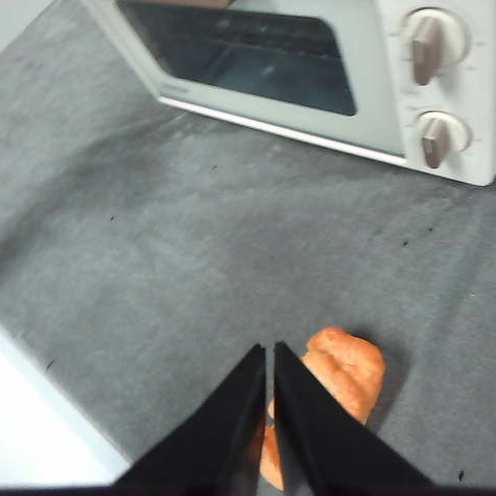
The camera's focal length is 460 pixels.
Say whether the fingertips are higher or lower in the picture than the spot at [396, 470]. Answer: higher
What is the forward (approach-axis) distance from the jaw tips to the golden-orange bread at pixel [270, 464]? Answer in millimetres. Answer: 118 millimetres
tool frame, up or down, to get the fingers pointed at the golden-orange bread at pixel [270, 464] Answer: down
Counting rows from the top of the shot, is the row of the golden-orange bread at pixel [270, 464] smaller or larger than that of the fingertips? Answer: larger
